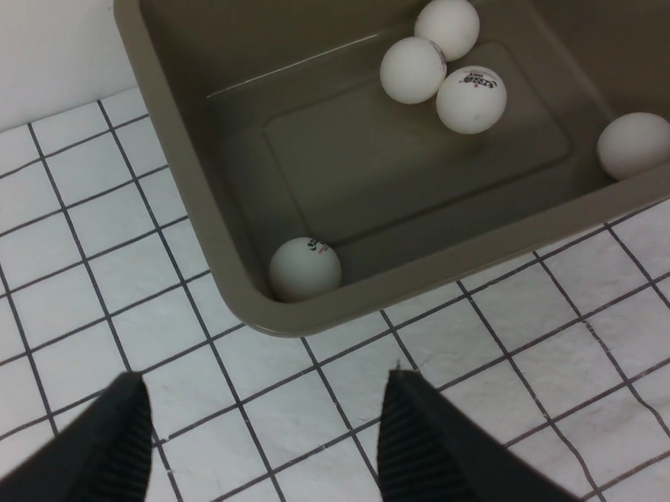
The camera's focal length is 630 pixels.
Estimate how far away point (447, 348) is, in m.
0.35
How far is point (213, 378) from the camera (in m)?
0.35
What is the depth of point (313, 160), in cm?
39.9
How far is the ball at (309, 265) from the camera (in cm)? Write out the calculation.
Real span: about 4.0 cm
Endpoints: (269, 279), (336, 257)
Span in the image = sqrt((336 - 269)^2 + (279 - 257)^2) = 71 px
Distance from the camera = focal length * real span / span in the image = 630 * 4.0 / 71 = 35.5 cm
